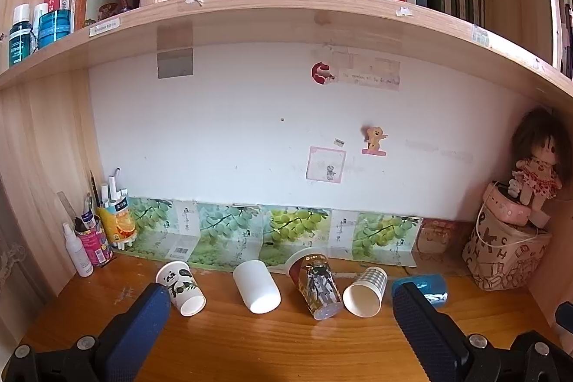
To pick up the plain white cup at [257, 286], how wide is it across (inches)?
It measures about 2.5 in.
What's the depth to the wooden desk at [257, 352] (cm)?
Estimated at 38.3 cm.
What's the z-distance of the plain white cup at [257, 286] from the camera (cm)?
Looks like 44.5 cm.
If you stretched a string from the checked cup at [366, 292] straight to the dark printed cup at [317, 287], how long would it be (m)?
Looks like 0.091 m.
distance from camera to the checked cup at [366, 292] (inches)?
Estimated at 17.3 in.
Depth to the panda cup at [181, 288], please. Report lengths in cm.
That's 42.3 cm.
